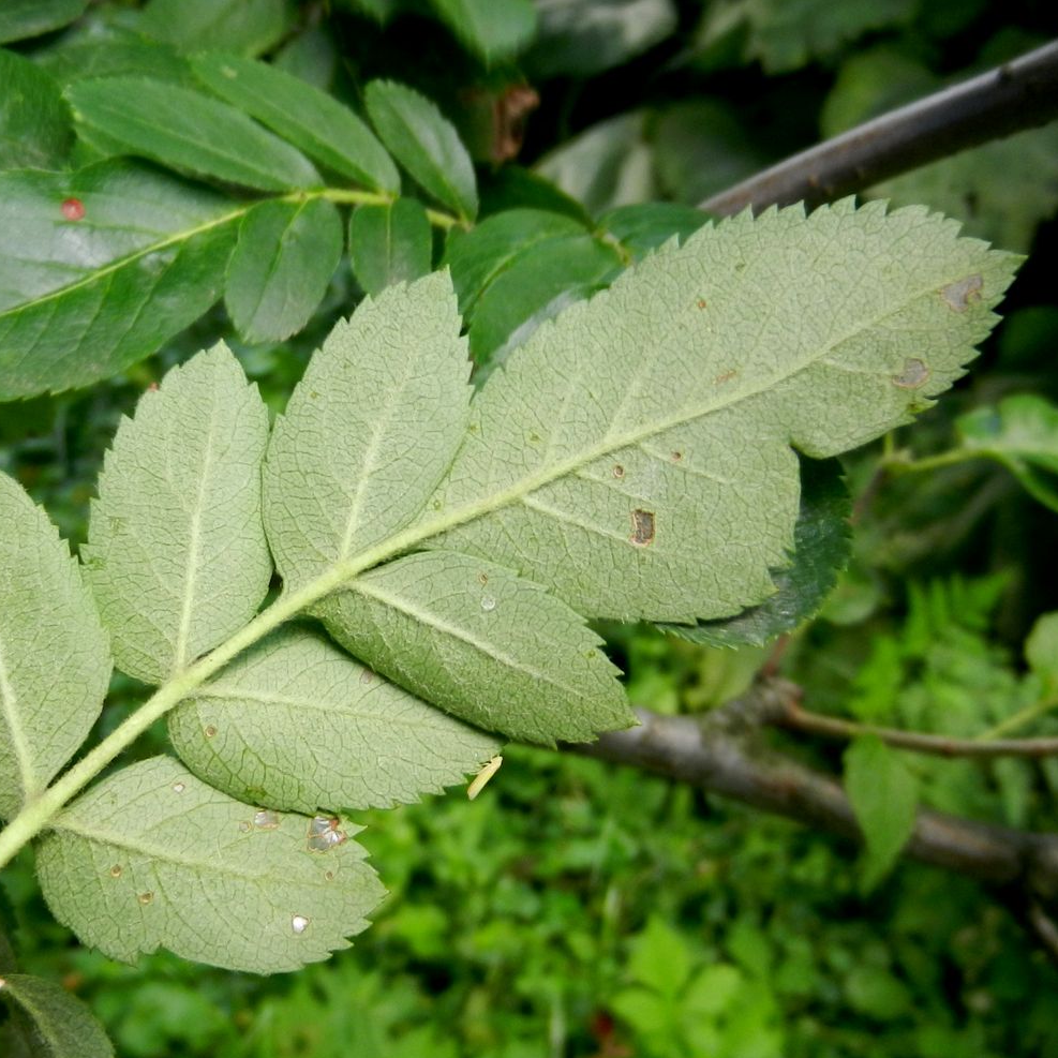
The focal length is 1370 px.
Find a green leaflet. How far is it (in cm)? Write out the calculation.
Position in the image: (711, 406)
Endpoints: (435, 546), (981, 243)
Apparent size = sqrt((981 - 435)^2 + (546 - 243)^2) = 624 px
Real size: about 7.0 cm
Distance = focal length * real size / apparent size = 1370 * 7.0 / 624 = 15.4 cm
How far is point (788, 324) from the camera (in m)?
0.153
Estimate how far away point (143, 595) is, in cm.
16.1
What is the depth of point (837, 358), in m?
0.151
